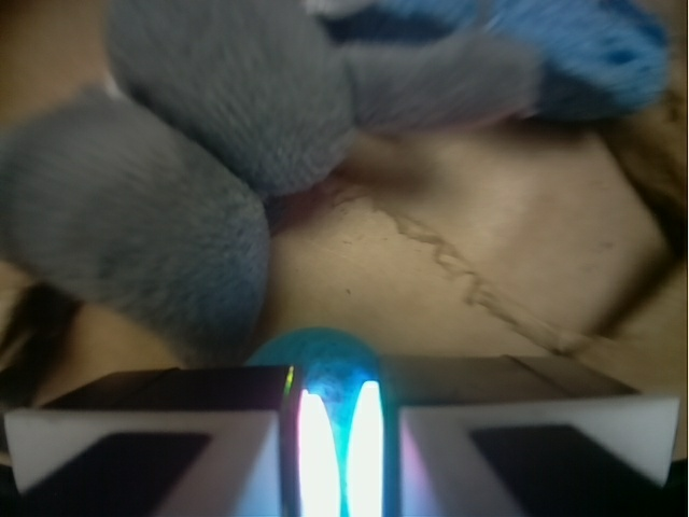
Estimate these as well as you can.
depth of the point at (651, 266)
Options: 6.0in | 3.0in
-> 3.0in
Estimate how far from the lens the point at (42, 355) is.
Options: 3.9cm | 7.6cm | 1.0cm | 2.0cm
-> 7.6cm
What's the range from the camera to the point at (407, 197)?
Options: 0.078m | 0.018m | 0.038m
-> 0.078m
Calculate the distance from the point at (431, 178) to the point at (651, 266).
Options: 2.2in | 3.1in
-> 2.2in
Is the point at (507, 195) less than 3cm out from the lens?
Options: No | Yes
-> No
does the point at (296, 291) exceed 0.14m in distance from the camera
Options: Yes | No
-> No
